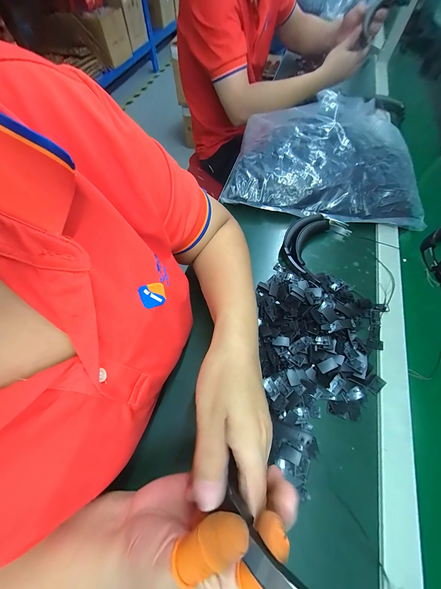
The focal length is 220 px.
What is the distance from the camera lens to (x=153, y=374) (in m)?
0.22

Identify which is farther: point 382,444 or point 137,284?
point 382,444

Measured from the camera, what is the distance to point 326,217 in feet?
1.49

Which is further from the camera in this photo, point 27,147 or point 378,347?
point 378,347

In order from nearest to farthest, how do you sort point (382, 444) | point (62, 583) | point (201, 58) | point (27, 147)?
point (27, 147), point (62, 583), point (382, 444), point (201, 58)

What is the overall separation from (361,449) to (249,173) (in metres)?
0.50

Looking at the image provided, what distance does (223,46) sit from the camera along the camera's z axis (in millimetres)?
560

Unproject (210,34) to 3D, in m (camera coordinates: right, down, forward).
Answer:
(-0.025, -0.667, 0.560)

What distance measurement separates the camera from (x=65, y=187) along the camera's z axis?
134mm

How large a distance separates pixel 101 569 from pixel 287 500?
0.489 feet

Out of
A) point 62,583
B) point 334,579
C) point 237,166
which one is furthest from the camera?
point 237,166

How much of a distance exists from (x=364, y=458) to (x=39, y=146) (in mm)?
441

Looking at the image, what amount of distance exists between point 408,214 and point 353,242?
121mm

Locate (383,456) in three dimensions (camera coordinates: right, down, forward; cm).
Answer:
(21.1, 20.9, 28.2)

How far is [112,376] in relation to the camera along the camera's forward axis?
19.1 cm

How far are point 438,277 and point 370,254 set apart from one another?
0.12 m

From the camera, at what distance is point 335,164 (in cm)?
43.4

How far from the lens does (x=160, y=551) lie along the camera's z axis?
0.14 meters

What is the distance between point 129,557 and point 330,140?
2.067 ft

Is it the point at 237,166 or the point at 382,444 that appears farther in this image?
the point at 237,166

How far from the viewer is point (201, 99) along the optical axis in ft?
2.41

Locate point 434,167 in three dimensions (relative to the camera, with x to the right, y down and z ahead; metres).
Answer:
(0.842, -0.501, 0.859)

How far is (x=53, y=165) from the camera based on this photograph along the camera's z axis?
13.0cm
